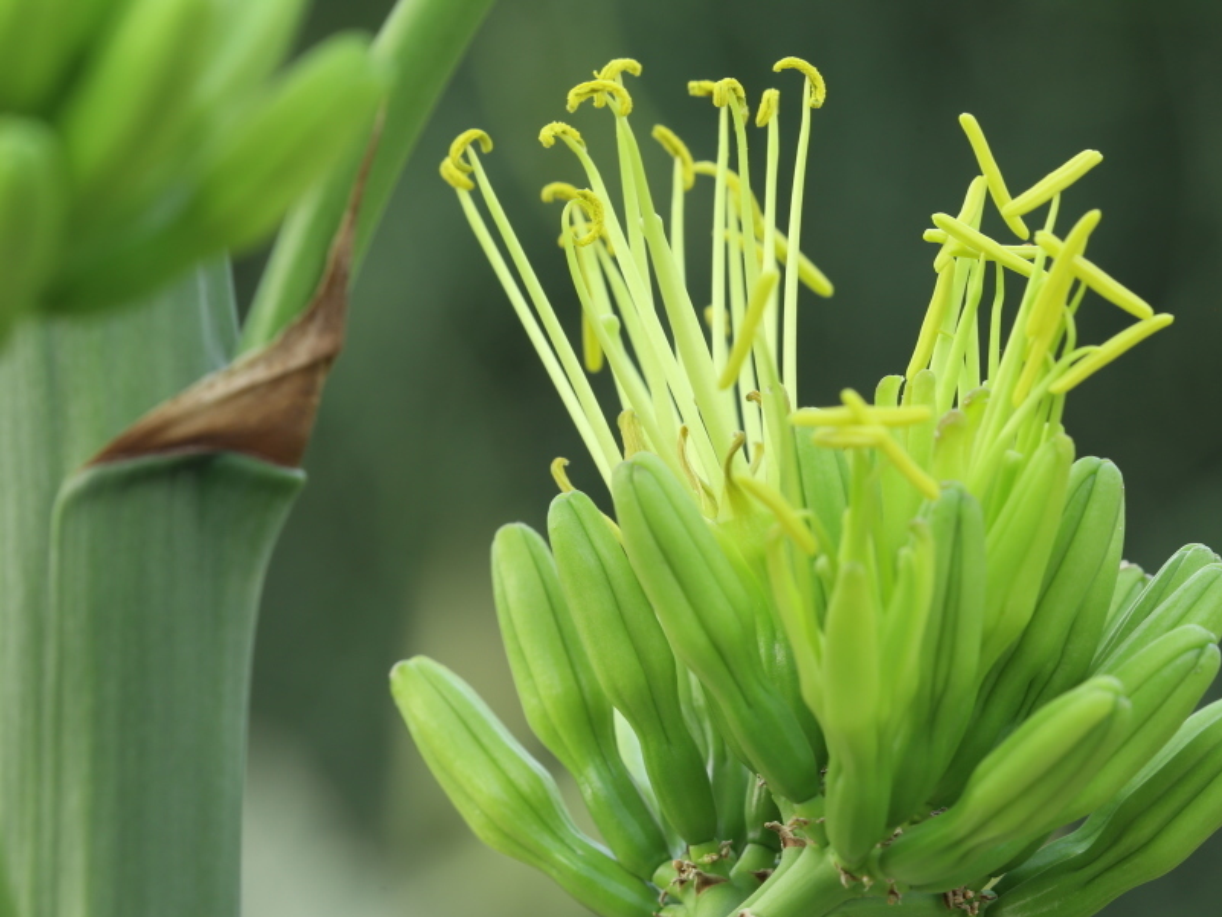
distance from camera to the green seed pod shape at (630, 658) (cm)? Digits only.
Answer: 34.2
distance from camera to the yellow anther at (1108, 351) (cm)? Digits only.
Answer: 32.1
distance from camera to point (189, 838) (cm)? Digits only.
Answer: 26.7
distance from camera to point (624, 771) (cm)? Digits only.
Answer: 36.4
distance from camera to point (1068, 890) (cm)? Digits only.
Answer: 33.8
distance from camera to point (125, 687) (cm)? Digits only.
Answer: 26.4
